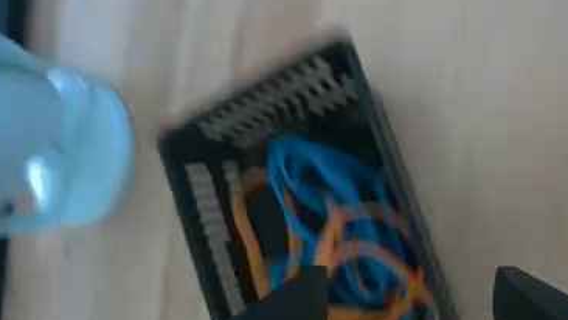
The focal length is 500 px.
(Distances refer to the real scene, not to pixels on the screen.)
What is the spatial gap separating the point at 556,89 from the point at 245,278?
0.573ft

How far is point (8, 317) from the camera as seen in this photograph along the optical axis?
0.424m

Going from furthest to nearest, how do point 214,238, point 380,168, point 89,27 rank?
point 89,27 → point 214,238 → point 380,168

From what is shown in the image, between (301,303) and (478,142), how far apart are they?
0.172 metres

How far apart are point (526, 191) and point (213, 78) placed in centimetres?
19.1

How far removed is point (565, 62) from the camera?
0.682 feet

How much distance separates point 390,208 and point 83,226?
0.251 meters

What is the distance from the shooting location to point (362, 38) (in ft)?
0.859

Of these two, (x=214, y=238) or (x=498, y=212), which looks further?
(x=214, y=238)

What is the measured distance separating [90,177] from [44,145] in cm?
3.5

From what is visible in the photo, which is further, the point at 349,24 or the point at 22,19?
the point at 22,19

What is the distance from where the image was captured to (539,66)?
21.4 centimetres

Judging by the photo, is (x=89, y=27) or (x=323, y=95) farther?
(x=89, y=27)

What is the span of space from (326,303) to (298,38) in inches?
8.29

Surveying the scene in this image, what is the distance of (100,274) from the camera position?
0.368m

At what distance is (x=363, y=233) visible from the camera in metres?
0.212

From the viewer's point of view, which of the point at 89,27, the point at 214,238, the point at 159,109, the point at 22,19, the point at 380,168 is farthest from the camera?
the point at 22,19

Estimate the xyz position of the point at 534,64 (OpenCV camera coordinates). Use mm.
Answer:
(112, -43, 215)

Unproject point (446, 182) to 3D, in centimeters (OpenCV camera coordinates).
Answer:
(7.9, 1.1, 23.5)

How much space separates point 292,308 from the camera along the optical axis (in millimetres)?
81

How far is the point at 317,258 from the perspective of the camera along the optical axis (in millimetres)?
214

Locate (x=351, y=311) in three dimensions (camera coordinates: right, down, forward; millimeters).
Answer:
(30, 68, 219)

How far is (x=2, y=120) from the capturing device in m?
0.287
